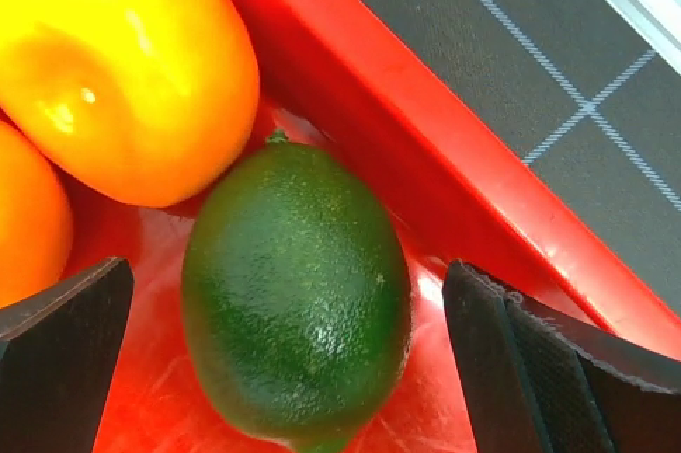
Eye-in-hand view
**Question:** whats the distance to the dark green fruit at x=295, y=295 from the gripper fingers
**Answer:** I estimate 12mm.

